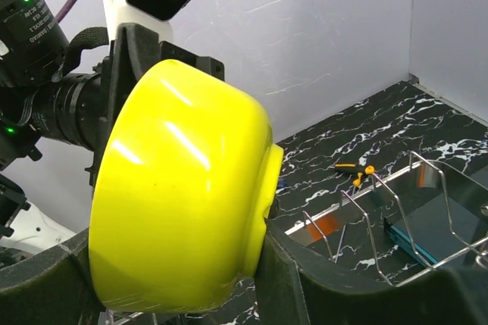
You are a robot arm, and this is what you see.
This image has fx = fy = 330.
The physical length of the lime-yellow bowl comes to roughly 8.6 centimetres.
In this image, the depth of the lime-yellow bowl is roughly 10.0 centimetres.
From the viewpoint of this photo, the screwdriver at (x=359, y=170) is 68.6 centimetres away.
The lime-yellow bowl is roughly 5.9 centimetres across.
